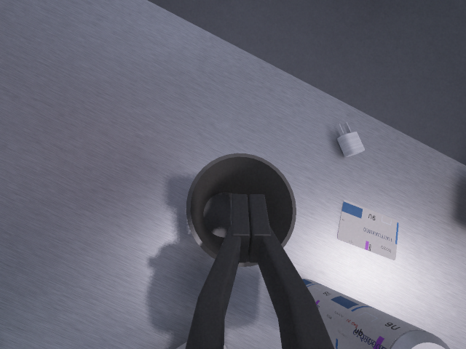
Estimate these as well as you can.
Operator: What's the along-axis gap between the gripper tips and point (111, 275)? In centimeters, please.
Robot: about 1.2 centimeters
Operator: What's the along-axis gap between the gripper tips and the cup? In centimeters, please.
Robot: about 7.5 centimeters
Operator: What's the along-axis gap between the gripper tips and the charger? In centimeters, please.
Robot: about 16.2 centimeters
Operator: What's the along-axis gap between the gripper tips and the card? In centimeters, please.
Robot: about 8.0 centimeters
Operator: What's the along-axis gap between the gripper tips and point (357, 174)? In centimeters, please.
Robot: about 14.2 centimeters
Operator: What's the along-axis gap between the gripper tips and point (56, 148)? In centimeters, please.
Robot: about 11.2 centimeters
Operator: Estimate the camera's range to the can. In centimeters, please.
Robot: about 13.4 centimeters
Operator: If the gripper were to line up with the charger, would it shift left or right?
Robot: right
